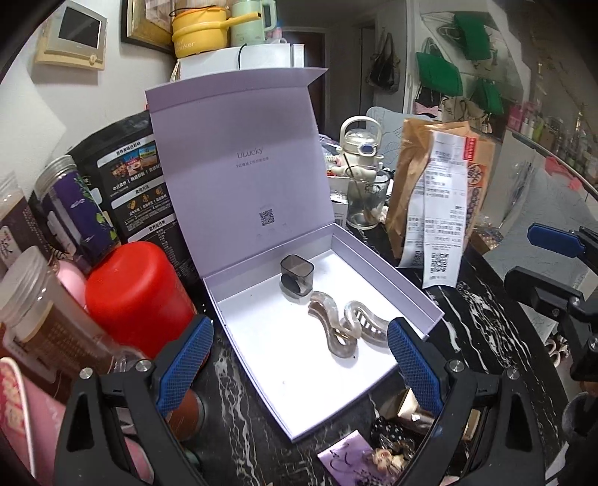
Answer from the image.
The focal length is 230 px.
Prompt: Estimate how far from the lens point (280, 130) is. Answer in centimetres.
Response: About 27.7 cm

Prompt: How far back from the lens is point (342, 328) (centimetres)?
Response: About 25.2 cm

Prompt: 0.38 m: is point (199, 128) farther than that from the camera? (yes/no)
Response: No

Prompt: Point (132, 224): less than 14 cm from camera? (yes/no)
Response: No

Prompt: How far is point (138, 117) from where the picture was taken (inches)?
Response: About 7.2 in

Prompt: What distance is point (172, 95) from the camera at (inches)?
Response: About 7.0 in

